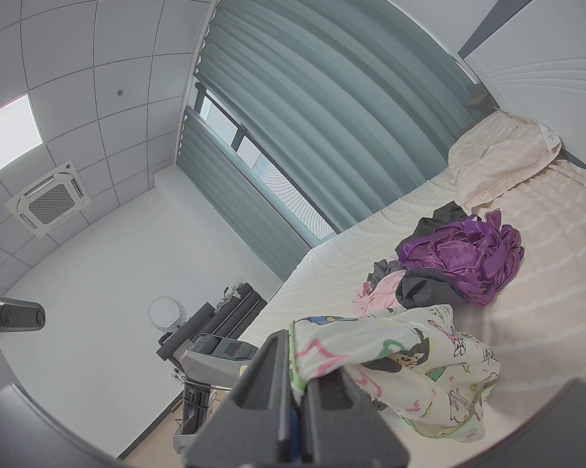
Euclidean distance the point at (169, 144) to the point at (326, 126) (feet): 8.3
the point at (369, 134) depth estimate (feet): 4.7
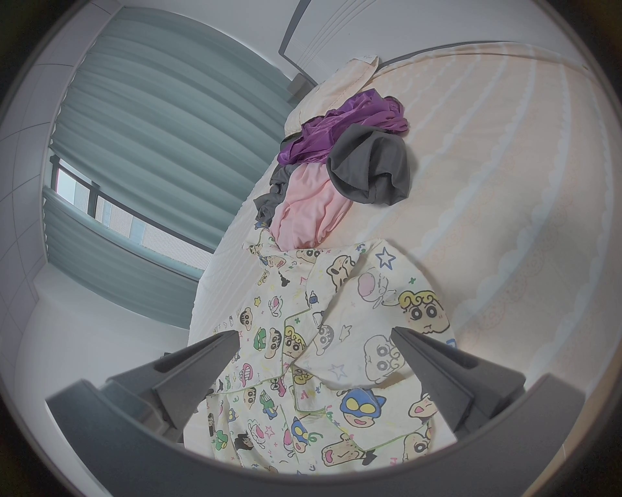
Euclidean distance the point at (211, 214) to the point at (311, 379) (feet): 5.4
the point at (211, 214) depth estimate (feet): 4.7
